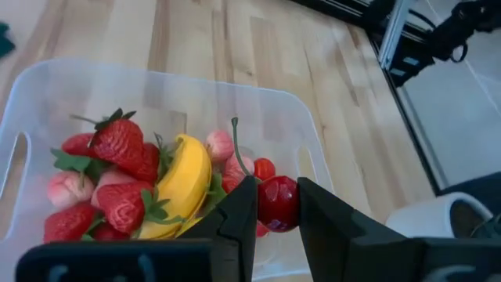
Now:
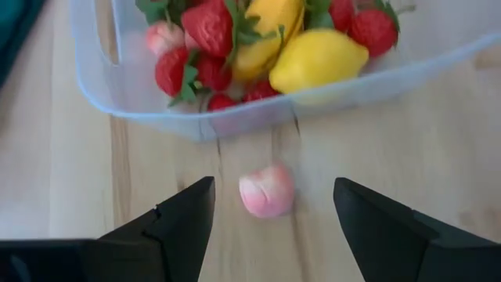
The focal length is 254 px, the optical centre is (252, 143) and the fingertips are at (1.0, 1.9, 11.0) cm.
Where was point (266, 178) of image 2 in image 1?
out of view
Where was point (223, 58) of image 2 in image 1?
[127, 234]
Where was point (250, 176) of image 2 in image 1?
out of view
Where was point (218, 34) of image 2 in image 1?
[129, 218]
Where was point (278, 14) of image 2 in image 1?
[185, 198]
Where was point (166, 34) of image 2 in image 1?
[74, 188]
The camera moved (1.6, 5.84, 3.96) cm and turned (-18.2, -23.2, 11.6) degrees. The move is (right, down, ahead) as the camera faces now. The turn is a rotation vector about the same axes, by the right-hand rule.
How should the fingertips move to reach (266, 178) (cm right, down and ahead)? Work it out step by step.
In image 1: out of view, so can't triangulate
Estimated depth ~ 15.9 cm
Right of the camera = (x - centre x) * depth / focal length = (266 - 252) * 15.9 / 254 = 0.9 cm
Down from the camera = (y - centre y) * depth / focal length = (178 - 143) * 15.9 / 254 = 2.2 cm
From the fingertips = (right, down, depth) - fingertips = (0.9, 2.2, 15.9) - (1.0, 1.9, 11.0) = (-0.1, 0.3, 4.9) cm
Between the fingers? no
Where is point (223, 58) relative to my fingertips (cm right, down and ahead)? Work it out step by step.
In image 1: (127, 234)
Lens distortion: small
Corrected for the turn = (127, 234) rotated by (18.2, 23.2, -11.6) degrees = (252, 155)
Parallax in y = 155 - 58 = 97 px
Pixels from centre = 155 - 143 = 12 px
Depth = (focal length * move down - pixels from centre * move ahead) / parallax = (254 * 5.84 - 12 * 3.96) / 97 = (1483.36 - 47.52) / 97 = 1435.84 / 97 = 14.8 cm
Right of the camera = (x - centre x) * depth / focal length = (223 - 252) * 14.8 / 254 = -1.7 cm
Down from the camera = (y - centre y) * depth / focal length = (58 - 143) * 14.8 / 254 = -5.0 cm
From the fingertips = (right, down, depth) - fingertips = (-1.7, -5.0, 14.8) - (1.0, 1.9, 11.0) = (-2.7, -6.9, 3.8) cm
Between the fingers? no
